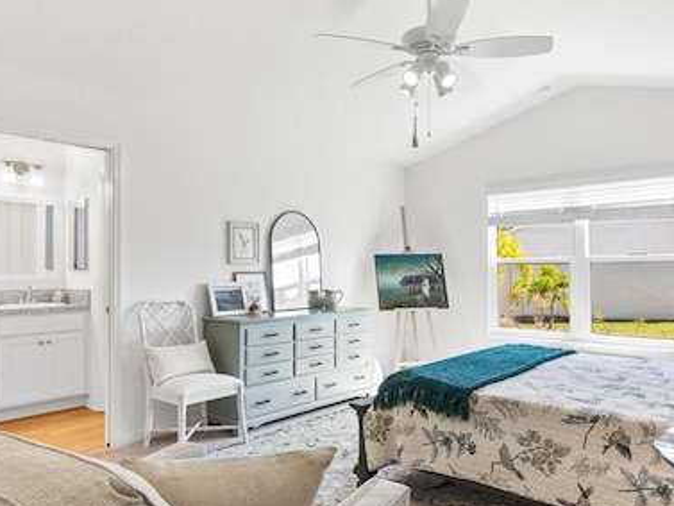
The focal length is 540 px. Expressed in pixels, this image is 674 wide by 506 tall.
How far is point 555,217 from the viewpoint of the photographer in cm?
494

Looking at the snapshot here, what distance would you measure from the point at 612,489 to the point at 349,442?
6.34ft

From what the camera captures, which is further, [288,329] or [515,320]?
[515,320]

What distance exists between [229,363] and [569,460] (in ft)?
8.36

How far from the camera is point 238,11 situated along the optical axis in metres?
3.15

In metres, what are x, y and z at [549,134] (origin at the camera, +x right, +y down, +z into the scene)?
(1.94, -1.06, 4.91)

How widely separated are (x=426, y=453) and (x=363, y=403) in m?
0.48

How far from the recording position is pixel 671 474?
1985 mm

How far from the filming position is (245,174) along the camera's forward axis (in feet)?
15.1

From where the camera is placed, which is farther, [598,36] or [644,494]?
[598,36]

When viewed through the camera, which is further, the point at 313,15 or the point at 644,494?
the point at 313,15

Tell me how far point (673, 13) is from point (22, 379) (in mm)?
5208

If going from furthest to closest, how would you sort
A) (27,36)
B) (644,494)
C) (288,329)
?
(288,329) → (27,36) → (644,494)

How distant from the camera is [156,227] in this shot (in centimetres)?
403

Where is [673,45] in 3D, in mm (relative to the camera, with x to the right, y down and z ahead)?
(2101, -1286, 3368)

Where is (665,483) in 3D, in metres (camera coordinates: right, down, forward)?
(1.27, 0.89, 1.99)

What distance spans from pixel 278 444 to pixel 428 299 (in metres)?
2.28

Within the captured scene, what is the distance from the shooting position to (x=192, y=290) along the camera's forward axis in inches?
167

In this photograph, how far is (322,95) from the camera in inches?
169

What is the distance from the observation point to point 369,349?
5.06 m

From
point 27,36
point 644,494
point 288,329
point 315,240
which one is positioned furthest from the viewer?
point 315,240

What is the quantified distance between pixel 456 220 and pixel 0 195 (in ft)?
14.1

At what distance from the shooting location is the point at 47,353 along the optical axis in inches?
184
